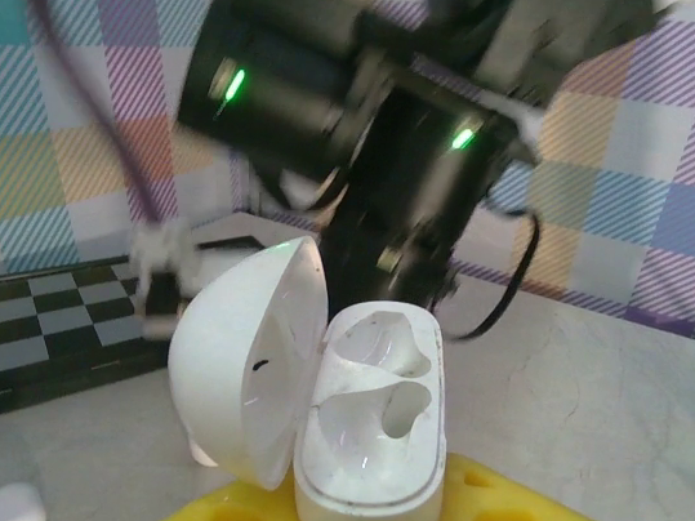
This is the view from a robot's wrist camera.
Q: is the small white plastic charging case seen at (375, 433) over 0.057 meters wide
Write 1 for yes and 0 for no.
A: 0
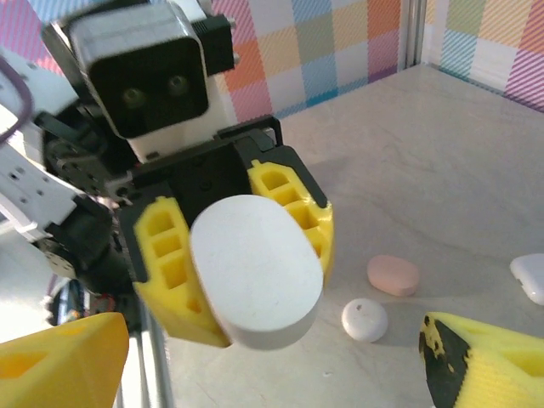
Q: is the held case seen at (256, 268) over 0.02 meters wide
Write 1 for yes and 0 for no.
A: 1
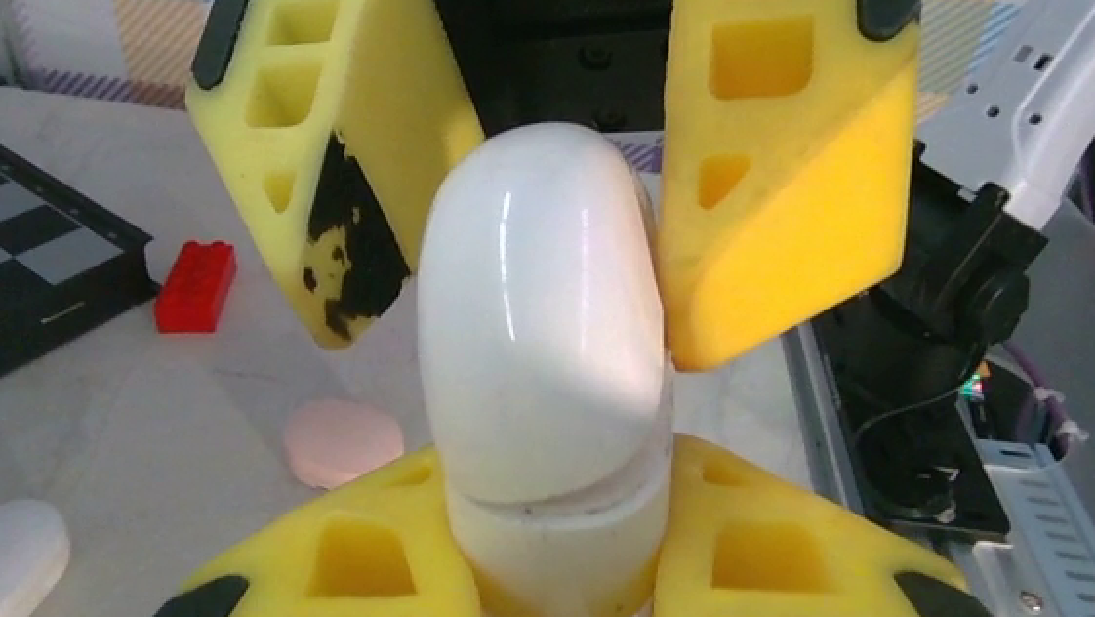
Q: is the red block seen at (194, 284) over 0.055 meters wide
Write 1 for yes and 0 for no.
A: 0
